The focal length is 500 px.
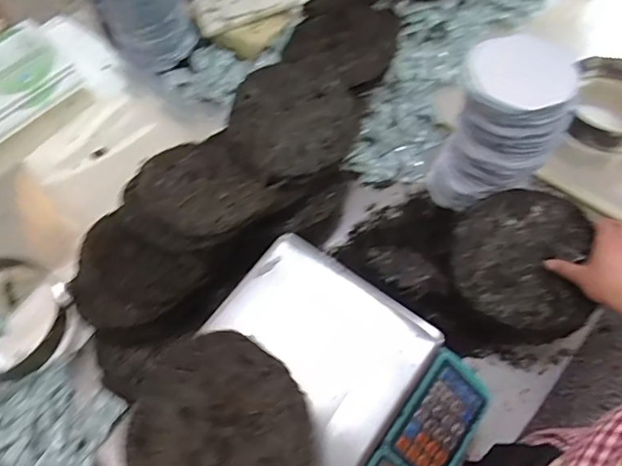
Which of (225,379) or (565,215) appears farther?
(565,215)

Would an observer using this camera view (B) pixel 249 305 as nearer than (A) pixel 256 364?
No

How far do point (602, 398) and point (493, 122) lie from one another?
1.014 metres

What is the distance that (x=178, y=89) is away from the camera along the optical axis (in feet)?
3.170

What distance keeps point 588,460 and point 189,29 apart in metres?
0.949

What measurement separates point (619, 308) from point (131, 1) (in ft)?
2.796

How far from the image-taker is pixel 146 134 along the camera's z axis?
0.886m

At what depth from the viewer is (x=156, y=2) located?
86.5 centimetres

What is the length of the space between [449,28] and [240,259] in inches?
23.55

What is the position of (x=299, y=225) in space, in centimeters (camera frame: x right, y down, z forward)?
(-1.7, -1.1, 73.4)

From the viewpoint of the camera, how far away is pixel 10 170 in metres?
0.932

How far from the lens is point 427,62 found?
932mm

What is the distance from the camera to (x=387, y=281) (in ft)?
2.405

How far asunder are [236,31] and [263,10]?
2.48 inches

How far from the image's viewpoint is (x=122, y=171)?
2.939 feet

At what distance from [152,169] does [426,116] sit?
0.475 meters

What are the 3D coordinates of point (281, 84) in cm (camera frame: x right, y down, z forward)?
(-4.5, -23.0, 76.9)

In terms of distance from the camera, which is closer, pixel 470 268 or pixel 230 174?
pixel 470 268

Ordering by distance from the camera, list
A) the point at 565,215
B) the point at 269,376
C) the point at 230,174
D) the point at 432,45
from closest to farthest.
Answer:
the point at 269,376 < the point at 565,215 < the point at 230,174 < the point at 432,45

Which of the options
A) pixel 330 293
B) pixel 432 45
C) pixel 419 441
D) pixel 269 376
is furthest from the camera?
pixel 432 45

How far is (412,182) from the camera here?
83.5 cm

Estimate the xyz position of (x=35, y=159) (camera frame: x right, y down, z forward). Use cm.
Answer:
(-50.6, -13.5, 91.7)

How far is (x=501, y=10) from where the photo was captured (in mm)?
981
